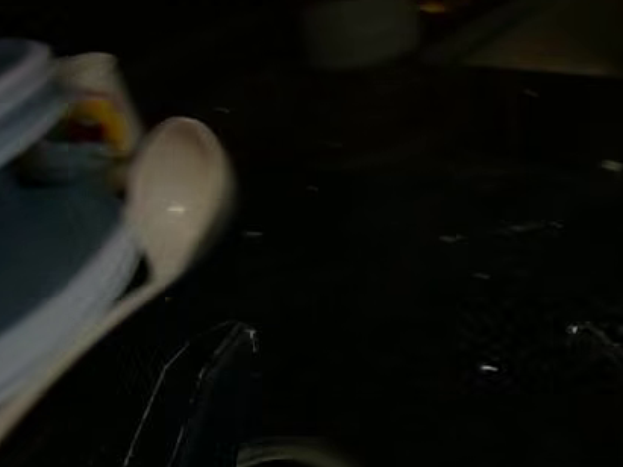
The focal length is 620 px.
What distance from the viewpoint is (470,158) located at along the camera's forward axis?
363 mm

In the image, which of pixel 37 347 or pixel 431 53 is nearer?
pixel 37 347

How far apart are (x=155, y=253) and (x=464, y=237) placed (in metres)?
0.165

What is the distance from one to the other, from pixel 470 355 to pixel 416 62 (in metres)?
0.345

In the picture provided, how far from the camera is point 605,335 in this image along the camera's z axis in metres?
0.095

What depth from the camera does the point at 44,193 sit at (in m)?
0.435

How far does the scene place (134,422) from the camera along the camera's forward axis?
80 millimetres

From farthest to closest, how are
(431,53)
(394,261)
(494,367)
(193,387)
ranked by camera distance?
1. (431,53)
2. (394,261)
3. (494,367)
4. (193,387)

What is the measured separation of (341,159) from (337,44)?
6.66 inches

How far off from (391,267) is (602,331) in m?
0.202

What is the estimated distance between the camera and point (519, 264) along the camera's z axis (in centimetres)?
27.1

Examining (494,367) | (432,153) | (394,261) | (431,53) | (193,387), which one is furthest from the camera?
(431,53)

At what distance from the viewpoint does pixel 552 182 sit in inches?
12.45

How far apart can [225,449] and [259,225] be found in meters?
0.282

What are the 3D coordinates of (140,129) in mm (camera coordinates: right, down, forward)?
(-120, -74, 455)

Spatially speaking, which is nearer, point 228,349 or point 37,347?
point 228,349

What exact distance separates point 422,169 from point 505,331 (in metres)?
0.151

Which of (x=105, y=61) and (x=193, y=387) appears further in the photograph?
(x=105, y=61)

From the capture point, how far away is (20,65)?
1.035 ft

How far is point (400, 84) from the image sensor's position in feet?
1.602

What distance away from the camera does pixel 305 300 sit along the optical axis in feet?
0.968

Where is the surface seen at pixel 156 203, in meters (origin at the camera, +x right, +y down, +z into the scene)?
(-0.084, -0.016, 0.351)

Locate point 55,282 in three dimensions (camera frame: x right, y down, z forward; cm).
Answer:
(-13.8, 2.7, 34.5)
